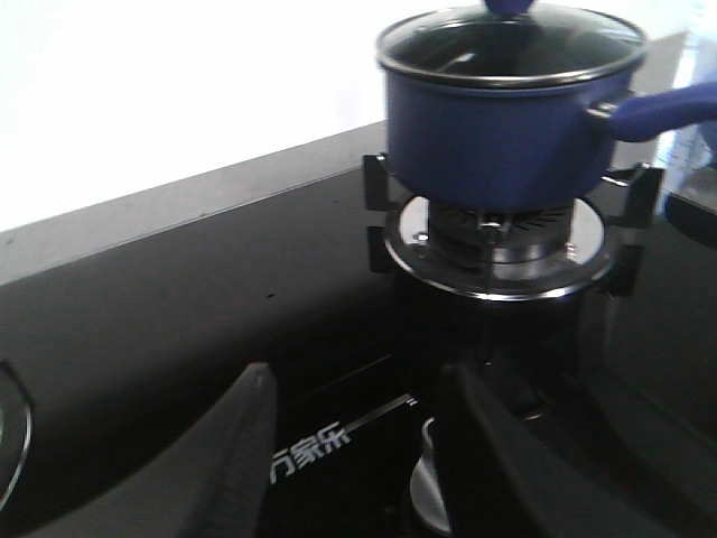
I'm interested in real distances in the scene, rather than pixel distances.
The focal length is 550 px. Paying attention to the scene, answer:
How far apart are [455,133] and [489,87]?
0.111ft

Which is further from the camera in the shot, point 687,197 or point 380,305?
point 687,197

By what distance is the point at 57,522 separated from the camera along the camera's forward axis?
2.57 inches

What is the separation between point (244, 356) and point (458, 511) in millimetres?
268

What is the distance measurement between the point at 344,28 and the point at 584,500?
573 mm

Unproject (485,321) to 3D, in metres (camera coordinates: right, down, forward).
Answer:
(0.082, 0.049, 0.360)

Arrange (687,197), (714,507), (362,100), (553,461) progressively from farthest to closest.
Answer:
(362,100) > (687,197) > (714,507) > (553,461)

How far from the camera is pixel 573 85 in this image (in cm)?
29.9

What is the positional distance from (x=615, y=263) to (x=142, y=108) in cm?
42.6

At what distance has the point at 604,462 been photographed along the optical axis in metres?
0.274

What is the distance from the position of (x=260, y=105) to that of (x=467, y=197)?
0.309 metres

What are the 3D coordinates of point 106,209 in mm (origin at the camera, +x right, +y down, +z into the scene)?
(-238, -35, 525)

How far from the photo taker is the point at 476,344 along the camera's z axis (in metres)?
0.344

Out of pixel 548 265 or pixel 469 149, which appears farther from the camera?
pixel 548 265

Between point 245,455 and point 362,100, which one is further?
point 362,100

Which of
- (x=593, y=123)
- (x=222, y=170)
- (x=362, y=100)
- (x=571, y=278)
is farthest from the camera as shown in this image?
(x=362, y=100)

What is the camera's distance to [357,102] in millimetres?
632

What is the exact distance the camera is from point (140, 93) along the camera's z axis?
51.0cm

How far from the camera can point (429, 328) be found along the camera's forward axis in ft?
1.174

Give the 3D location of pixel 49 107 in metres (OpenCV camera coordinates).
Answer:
(-0.266, -0.120, 0.479)

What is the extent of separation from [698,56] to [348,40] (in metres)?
0.502

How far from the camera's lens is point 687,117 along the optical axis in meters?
0.269

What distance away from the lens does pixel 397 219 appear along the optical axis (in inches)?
17.55
